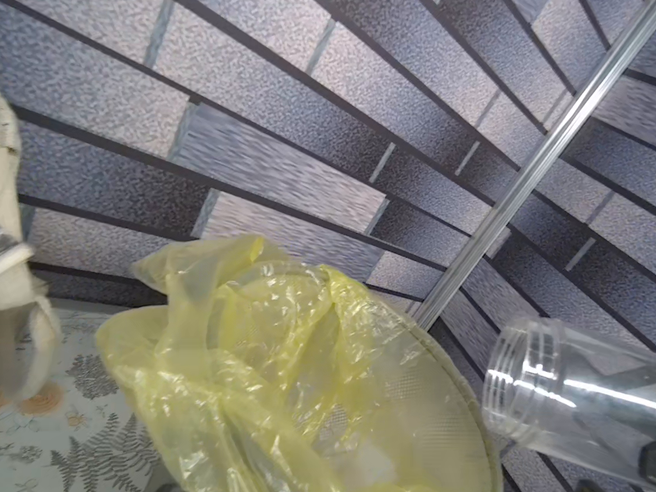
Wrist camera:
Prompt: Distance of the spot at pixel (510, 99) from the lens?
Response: 70.7 cm

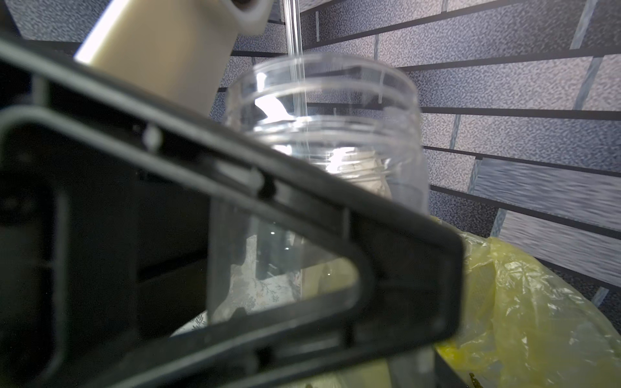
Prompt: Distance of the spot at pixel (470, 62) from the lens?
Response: 44.2 cm

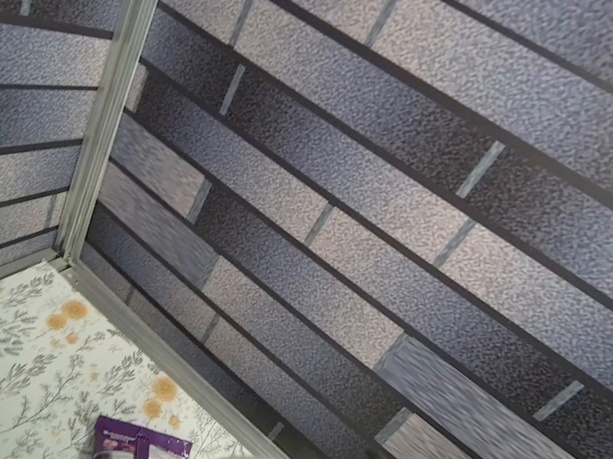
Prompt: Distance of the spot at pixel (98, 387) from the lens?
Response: 58.3 cm

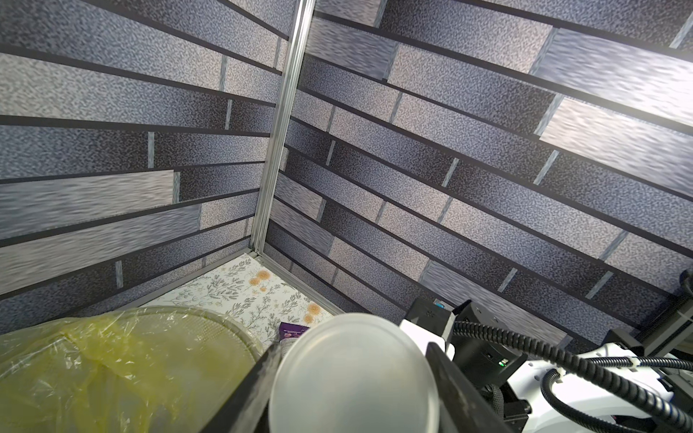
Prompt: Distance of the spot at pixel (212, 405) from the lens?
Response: 31.6 cm

